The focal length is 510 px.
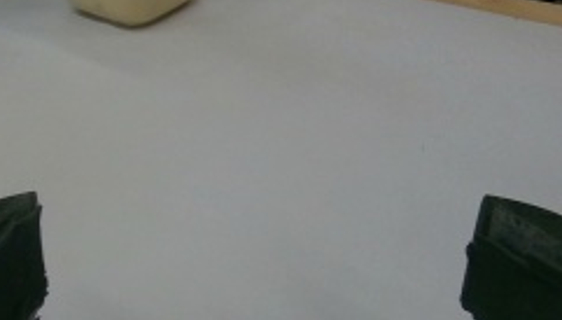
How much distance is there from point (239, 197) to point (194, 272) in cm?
4.6

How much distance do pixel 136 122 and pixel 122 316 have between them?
0.403 ft

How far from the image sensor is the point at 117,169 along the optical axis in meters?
0.235

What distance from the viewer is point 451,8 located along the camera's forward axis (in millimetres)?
399

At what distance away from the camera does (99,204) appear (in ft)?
0.707

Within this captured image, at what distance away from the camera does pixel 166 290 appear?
183mm

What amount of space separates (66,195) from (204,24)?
18.8 cm

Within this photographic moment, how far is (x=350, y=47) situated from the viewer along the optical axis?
34.3 cm

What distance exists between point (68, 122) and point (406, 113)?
182mm

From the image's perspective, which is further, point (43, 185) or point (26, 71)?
point (26, 71)

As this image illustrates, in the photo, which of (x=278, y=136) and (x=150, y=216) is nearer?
(x=150, y=216)

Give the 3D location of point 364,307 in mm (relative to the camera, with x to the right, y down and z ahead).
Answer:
(29, 53, 185)

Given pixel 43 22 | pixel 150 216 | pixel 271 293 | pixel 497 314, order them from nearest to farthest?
pixel 497 314 → pixel 271 293 → pixel 150 216 → pixel 43 22

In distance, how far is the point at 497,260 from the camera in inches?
3.44

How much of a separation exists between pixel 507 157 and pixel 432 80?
0.240ft

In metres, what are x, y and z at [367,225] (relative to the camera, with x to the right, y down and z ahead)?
(0.035, 0.027, 0.217)

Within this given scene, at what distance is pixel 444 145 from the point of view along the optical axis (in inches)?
10.41

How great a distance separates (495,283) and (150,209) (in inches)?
6.21

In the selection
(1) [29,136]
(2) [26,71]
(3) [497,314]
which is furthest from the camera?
(2) [26,71]

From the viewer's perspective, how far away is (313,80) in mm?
309

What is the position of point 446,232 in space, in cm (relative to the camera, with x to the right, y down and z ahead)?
(6.6, 3.0, 21.7)

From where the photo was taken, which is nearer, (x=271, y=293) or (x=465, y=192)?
(x=271, y=293)

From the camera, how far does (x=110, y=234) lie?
0.202m
